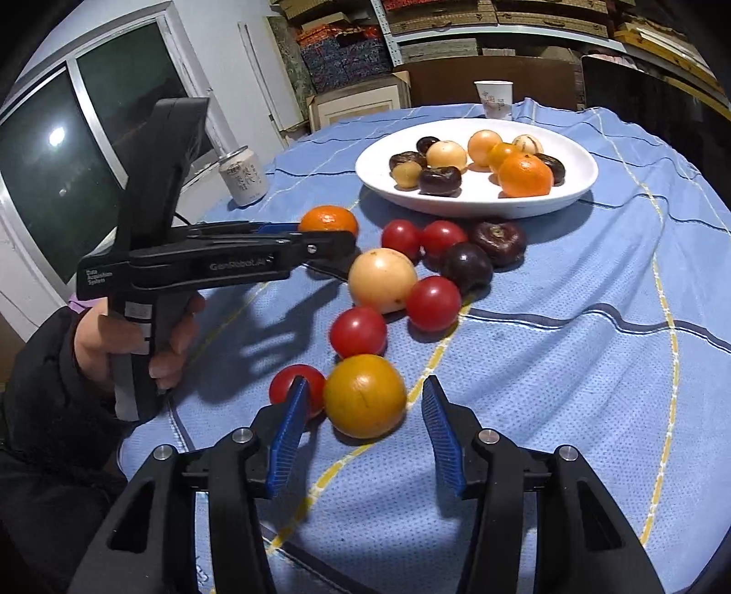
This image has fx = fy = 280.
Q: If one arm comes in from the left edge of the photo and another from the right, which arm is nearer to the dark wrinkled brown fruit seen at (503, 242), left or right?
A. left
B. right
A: B. right
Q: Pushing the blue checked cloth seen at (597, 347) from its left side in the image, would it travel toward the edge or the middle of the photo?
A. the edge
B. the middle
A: A. the edge
